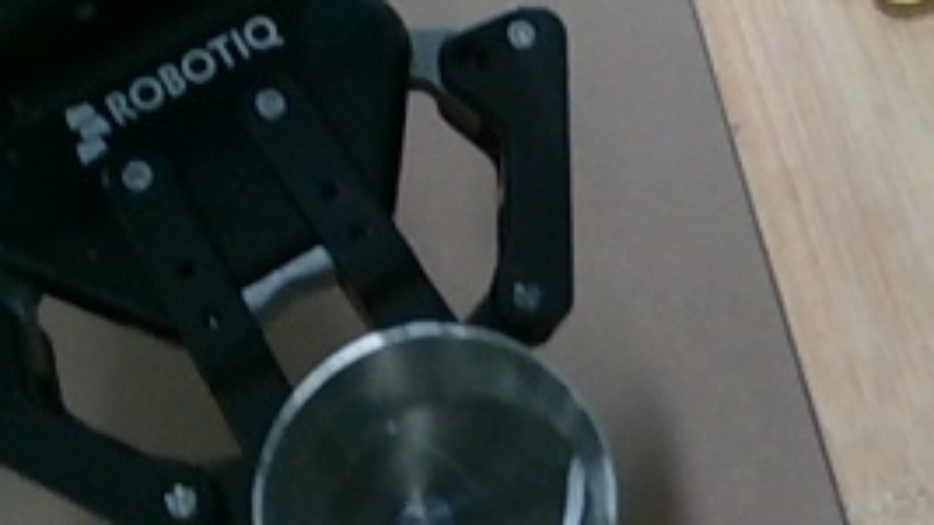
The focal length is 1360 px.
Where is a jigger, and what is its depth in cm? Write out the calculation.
Location: (435, 477)
Edge pixels: (260, 467), (613, 467)
Apparent size = 613 - 260 = 353 px
Actual size ≈ 5.1 cm
Depth = focal length · actual size / apparent size = 1360 · 5.1 / 353 = 19.6 cm
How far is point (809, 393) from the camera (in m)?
0.299
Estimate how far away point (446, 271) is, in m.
0.379
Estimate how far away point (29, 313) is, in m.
0.218
